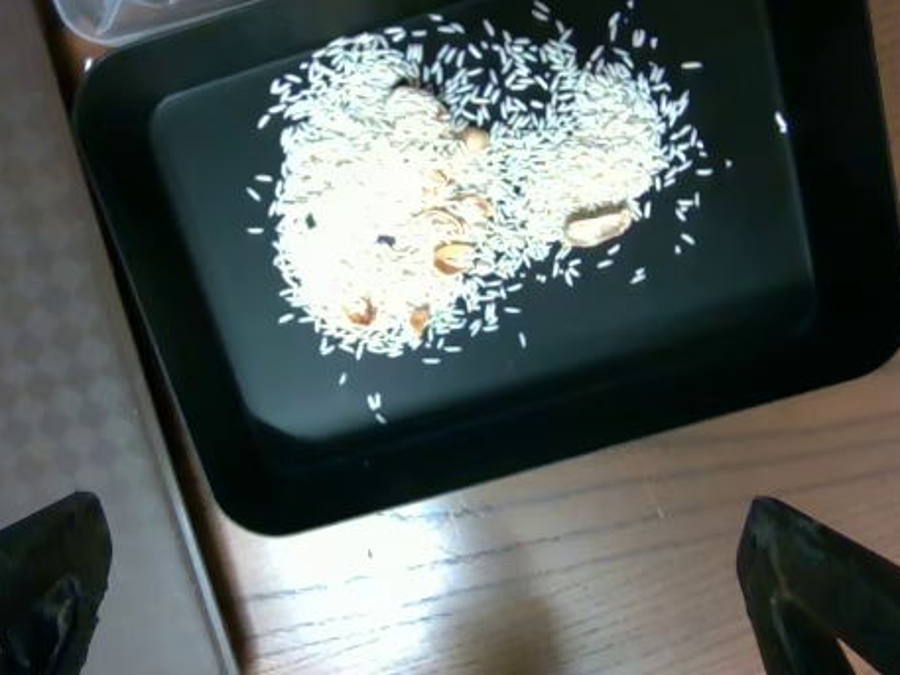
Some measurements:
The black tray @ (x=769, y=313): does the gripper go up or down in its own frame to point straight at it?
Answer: It's down in the gripper's frame.
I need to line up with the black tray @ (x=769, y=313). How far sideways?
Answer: Should be 15.0 cm to the right.
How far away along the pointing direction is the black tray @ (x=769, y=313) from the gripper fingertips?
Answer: Approximately 17.7 cm.
